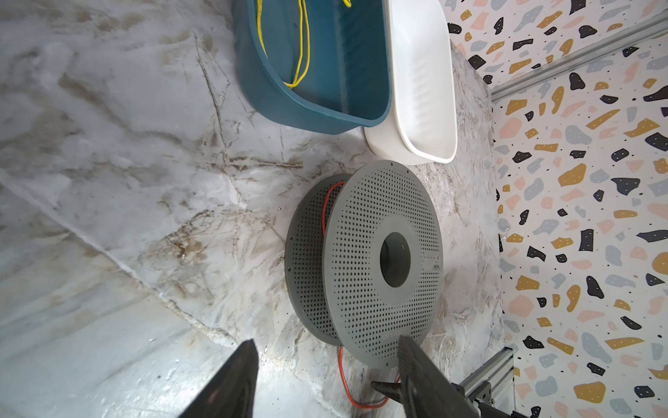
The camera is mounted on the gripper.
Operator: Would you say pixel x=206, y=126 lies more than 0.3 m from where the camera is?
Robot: No.
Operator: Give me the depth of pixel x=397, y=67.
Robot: 0.394 m.
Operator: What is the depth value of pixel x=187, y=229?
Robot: 0.187 m.
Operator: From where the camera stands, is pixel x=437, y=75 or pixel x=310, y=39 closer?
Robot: Pixel x=310, y=39.
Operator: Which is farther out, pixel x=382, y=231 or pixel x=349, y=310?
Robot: Pixel x=382, y=231.
